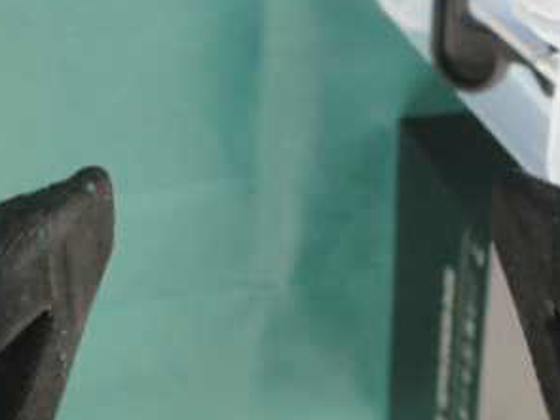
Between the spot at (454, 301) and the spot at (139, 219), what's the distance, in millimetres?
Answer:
112 millimetres
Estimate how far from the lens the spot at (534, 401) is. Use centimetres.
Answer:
39.0 centimetres
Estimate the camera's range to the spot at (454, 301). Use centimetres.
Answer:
39.6 centimetres
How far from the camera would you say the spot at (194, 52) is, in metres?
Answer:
0.398 metres
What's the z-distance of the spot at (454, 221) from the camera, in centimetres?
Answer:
38.6 centimetres
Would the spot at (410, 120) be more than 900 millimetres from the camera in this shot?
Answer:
Nope
